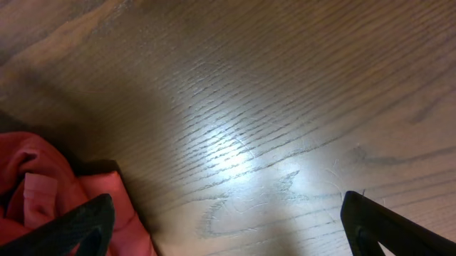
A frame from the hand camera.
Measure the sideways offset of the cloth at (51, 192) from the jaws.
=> Lining my fingers up with the cloth takes a sideways move of 145 mm left.
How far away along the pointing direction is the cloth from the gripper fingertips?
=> Looking down the gripper's axis, the fingertips are behind the cloth by 77 mm.
